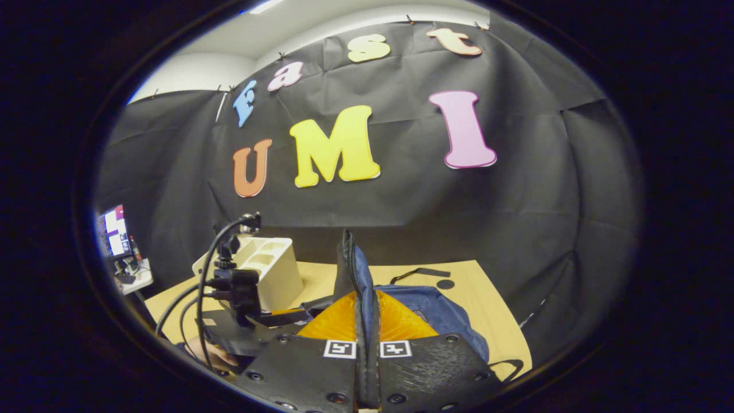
Q1. In this picture, how far from the camera is the table at x=493, y=321?
(A) 85.5 centimeters (B) 50.4 centimeters (C) 29.8 centimeters (D) 17.6 centimeters
A1. (C) 29.8 centimeters

Q2. Along the viewing direction, how far away is the bookshelf at x=269, y=269?
(A) 18.7 centimeters (B) 40.2 centimeters (C) 86.4 centimeters (D) 8.7 centimeters
A2. (B) 40.2 centimeters

Q3. in the picture how much farther away the surface at x=227, y=198 is than the surface at x=514, y=168
(A) 83.4 centimeters (B) 41.3 centimeters (C) 10.1 centimeters (D) 20.5 centimeters
A3. (B) 41.3 centimeters

Q4. dist the bookshelf at x=269, y=269 to the surface at x=496, y=206?
(A) 33.6 centimeters (B) 67.7 centimeters
A4. (B) 67.7 centimeters

